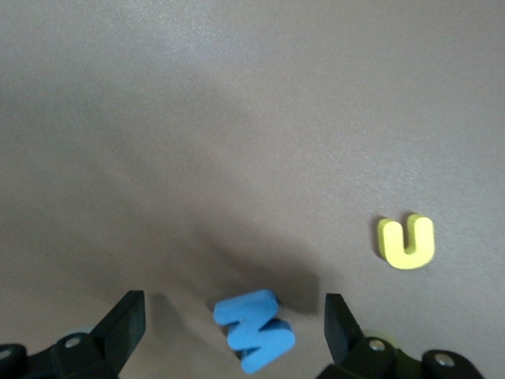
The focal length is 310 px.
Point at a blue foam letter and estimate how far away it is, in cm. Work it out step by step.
Pixel: (262, 339)
Opposite edges: (238, 296), (274, 359)
Span in the image = √((274 − 238)² + (359 − 296)²) = 73 px
Actual span ≈ 3.6 cm
Depth = focal length × actual span ÷ span in the image = 310 × 3.6 ÷ 73 = 15.3 cm
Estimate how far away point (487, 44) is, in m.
0.137
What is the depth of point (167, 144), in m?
0.145
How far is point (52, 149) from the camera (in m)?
0.145
